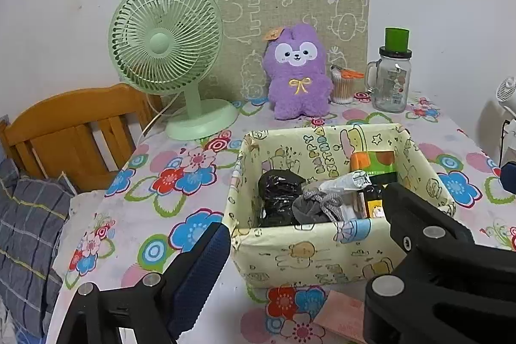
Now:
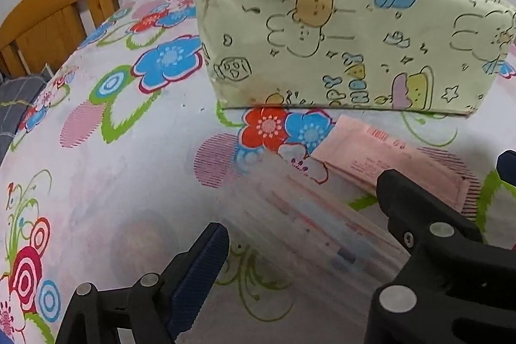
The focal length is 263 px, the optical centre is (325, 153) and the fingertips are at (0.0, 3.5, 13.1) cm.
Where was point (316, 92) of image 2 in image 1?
[312, 280]
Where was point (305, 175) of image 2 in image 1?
[311, 334]
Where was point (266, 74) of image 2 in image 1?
[279, 277]
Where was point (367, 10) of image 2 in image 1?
[337, 247]
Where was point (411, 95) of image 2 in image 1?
[377, 272]
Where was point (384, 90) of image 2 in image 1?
[357, 274]
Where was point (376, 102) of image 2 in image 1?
[353, 279]
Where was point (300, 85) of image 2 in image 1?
[301, 279]
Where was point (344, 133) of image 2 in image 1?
[334, 305]
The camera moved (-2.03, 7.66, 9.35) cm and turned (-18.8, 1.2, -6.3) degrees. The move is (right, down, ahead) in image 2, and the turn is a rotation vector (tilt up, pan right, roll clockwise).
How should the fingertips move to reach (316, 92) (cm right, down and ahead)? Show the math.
Same point in image 1: (312, 280)
Lens distortion: too large to triangulate
Depth by eye ≈ 16.1 cm
Right of the camera = (x - centre x) · depth / focal length = (316 - 325) · 16.1 / 263 = -0.6 cm
Down from the camera = (y - centre y) · depth / focal length = (92 - 153) · 16.1 / 263 = -3.7 cm
Offset = (right, down, depth) - fingertips = (-0.6, -3.7, 16.1) - (0.0, 3.5, 13.1) = (-0.6, -7.2, 3.0) cm
Between the fingers? no
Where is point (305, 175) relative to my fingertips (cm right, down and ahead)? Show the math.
Same point in image 1: (311, 334)
Lens distortion: too large to triangulate
Depth by eye ≈ 14.7 cm
Right of the camera = (x - centre x) · depth / focal length = (305 - 325) · 14.7 / 263 = -1.1 cm
Down from the camera = (y - centre y) · depth / focal length = (175 - 153) · 14.7 / 263 = 1.2 cm
Offset = (right, down, depth) - fingertips = (-1.1, 1.2, 14.7) - (0.0, 3.5, 13.1) = (-1.1, -2.3, 1.6) cm
Between the fingers? no
